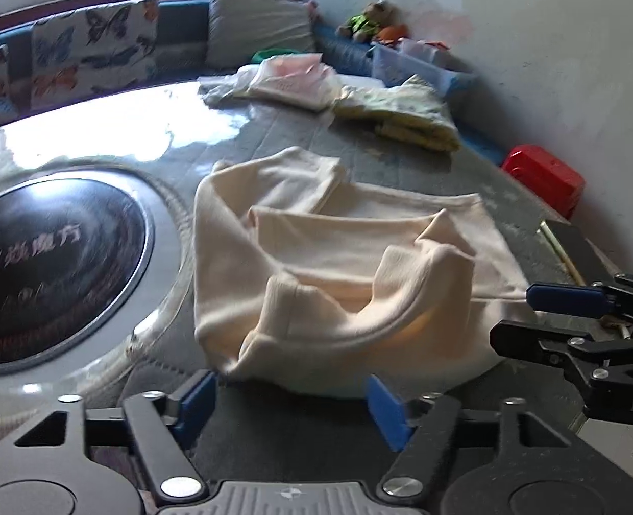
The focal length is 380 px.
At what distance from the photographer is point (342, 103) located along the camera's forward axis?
1.704 feet

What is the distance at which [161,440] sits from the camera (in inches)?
2.80

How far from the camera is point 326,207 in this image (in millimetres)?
342

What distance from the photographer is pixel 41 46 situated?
1173mm

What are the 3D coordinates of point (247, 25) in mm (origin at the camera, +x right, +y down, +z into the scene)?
(-337, -1224, 1704)

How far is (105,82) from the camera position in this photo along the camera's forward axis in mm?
1397

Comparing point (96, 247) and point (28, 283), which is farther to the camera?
point (96, 247)

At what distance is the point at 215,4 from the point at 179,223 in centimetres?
189.5

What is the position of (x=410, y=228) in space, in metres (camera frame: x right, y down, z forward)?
(0.083, -0.026, 0.328)

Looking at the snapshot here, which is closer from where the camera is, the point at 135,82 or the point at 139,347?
the point at 139,347

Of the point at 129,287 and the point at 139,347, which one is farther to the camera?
the point at 129,287

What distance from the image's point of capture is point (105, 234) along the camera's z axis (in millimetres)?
282

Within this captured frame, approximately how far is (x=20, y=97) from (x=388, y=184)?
175.2 centimetres

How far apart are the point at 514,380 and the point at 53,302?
0.342 m

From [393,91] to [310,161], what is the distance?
1.034ft

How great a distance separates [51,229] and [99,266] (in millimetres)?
79

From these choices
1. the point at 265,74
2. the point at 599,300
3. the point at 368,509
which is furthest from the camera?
the point at 265,74

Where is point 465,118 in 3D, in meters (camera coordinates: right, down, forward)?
(0.728, -0.679, 1.660)

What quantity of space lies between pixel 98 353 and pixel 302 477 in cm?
14.2

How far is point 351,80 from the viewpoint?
28.02 inches

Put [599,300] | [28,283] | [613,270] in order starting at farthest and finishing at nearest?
[613,270] > [28,283] > [599,300]

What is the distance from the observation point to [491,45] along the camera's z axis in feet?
4.617

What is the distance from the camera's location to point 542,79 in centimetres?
128.4
